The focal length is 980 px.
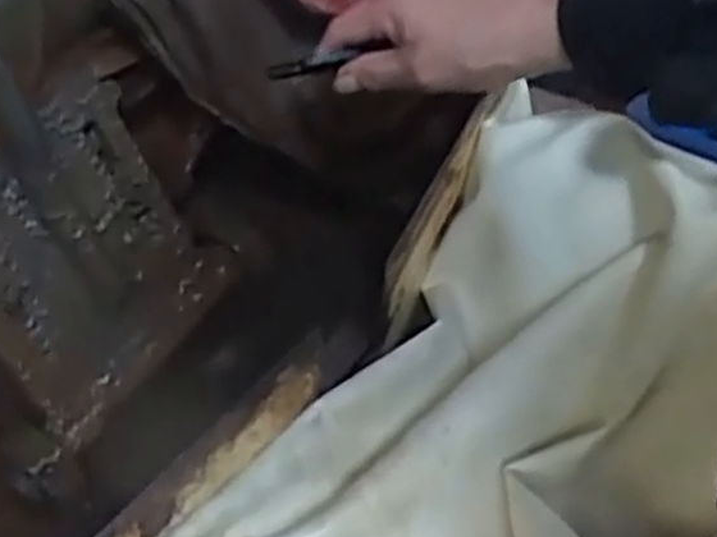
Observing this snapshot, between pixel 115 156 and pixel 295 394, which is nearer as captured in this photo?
pixel 295 394

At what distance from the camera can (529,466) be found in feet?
1.506

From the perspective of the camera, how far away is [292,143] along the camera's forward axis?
67.0 cm

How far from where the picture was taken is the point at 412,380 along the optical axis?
19.94 inches

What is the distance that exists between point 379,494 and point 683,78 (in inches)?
9.32

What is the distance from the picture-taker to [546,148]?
548 millimetres

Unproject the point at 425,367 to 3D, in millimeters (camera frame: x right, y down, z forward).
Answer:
(34, 51, 509)

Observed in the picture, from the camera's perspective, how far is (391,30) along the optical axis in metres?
0.526

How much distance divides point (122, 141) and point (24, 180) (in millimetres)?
80

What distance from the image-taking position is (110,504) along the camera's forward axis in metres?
0.595

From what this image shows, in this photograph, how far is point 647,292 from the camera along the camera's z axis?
476 millimetres

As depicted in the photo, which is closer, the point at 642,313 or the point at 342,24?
the point at 642,313

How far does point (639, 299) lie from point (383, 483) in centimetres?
15.0

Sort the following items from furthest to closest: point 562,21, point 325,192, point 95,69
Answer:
point 325,192 > point 95,69 > point 562,21

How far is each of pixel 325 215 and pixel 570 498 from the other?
324 mm

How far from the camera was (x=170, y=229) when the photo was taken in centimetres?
63.3

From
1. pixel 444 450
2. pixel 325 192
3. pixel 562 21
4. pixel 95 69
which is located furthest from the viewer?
pixel 325 192

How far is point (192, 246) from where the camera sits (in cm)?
65.5

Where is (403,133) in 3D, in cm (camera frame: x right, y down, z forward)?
(3.1, -9.3, 67.7)

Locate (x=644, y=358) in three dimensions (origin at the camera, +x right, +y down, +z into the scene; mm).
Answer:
(134, 42, 474)

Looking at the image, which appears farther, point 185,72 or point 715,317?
point 185,72

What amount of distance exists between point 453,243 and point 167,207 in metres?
0.193
